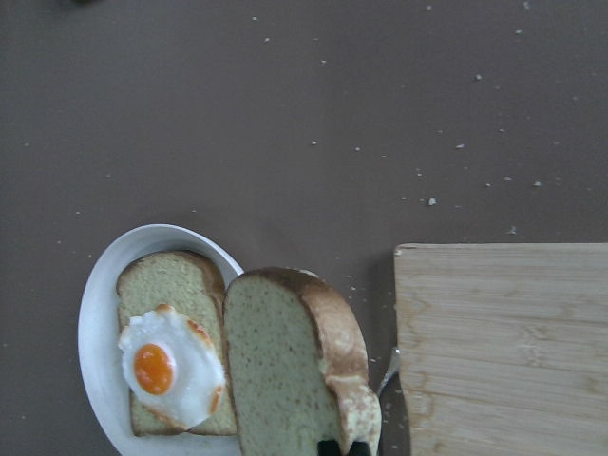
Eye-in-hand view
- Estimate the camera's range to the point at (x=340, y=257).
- Roughly 29.8 cm.
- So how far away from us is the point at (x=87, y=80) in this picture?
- Roughly 41.5 cm.
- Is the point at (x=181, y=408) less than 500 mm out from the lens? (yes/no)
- Yes.
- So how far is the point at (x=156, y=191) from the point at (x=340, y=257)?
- Roughly 17.8 cm.
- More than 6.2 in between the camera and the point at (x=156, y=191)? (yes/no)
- Yes.
